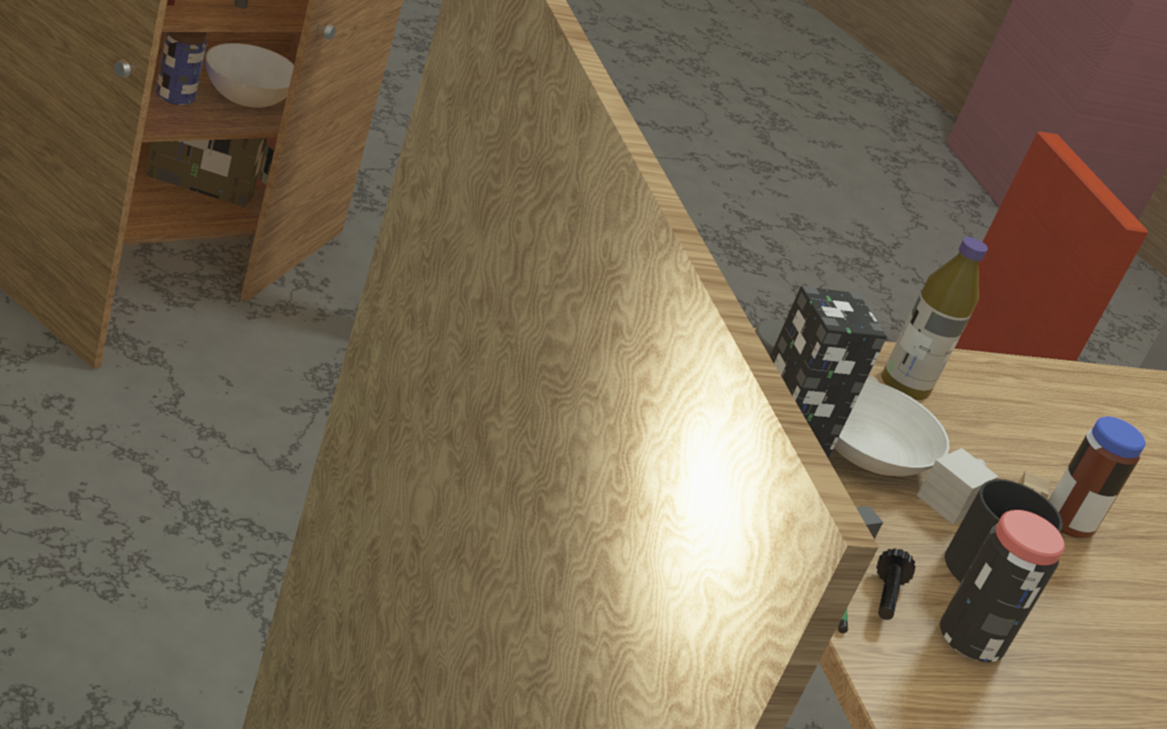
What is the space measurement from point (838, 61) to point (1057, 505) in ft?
11.278

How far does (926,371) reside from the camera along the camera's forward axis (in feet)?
6.673

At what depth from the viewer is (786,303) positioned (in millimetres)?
3831

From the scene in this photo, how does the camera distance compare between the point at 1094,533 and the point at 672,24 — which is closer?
the point at 1094,533

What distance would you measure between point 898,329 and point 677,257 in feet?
9.192

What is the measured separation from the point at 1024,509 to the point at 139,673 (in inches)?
49.60

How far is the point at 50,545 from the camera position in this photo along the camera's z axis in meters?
2.542

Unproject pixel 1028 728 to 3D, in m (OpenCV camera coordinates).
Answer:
(0.420, 0.343, 1.619)

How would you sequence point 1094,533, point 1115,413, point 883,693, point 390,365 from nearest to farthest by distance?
point 883,693
point 390,365
point 1094,533
point 1115,413

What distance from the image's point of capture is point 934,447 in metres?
1.927

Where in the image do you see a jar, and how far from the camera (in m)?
[1002,586], 1.624 m

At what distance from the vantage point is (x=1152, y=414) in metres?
2.210

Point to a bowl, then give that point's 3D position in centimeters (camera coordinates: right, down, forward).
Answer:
[892, 433], at (35.3, 7.9, 196.4)

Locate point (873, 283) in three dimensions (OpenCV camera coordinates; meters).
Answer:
(0.682, -0.190, 4.040)

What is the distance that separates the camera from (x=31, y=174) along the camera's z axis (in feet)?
9.378

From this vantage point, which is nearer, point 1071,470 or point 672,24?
point 1071,470

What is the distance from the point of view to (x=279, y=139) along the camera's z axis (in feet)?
9.907

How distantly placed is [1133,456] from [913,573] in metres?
0.312

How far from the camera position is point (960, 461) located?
1872mm
